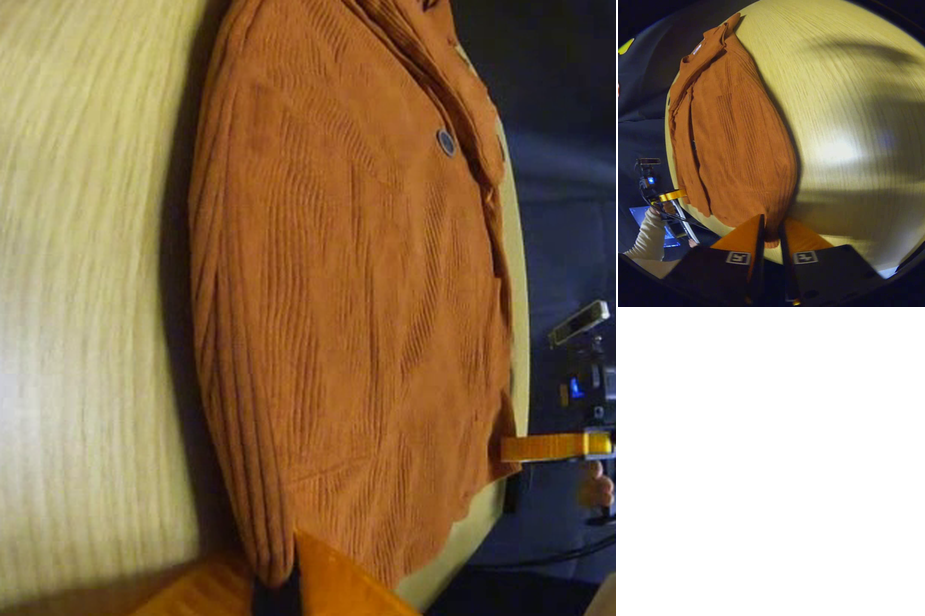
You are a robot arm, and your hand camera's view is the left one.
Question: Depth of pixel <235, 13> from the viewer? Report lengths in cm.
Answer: The image puts pixel <235, 13> at a depth of 12.9 cm.

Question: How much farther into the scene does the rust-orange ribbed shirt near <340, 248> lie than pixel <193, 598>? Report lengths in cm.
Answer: The range offset of the rust-orange ribbed shirt near <340, 248> beyond pixel <193, 598> is 8.3 cm.

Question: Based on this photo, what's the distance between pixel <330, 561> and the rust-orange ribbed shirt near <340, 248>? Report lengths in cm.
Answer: The 3D distance between pixel <330, 561> and the rust-orange ribbed shirt near <340, 248> comes to 11.7 cm.

